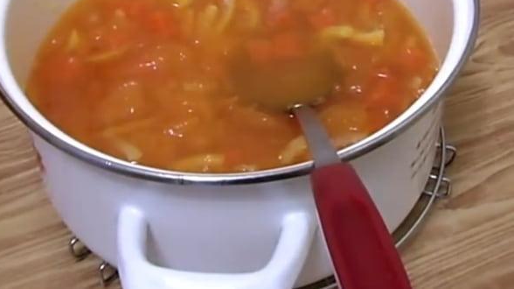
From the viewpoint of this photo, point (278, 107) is 773 mm away.
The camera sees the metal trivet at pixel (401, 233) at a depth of 799 mm.
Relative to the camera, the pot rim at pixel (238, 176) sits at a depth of 685 mm.
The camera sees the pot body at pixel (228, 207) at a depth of 706 mm.
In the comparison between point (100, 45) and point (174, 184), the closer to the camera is point (174, 184).
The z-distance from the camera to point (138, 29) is 841 mm.
